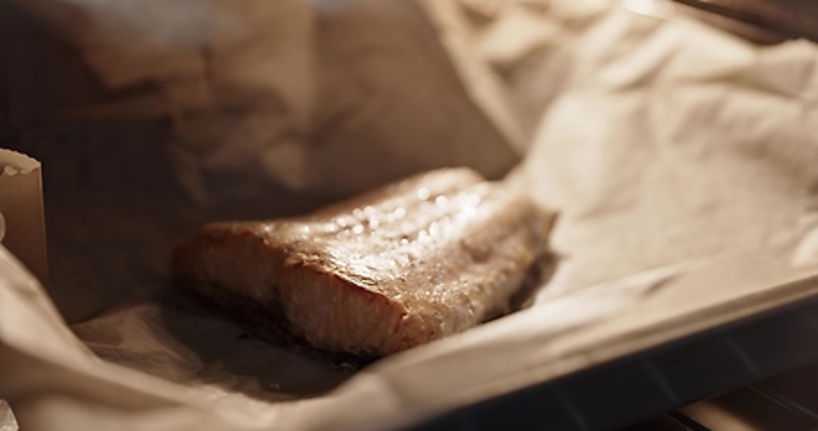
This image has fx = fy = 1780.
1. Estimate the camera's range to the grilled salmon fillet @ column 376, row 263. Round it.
0.54 metres
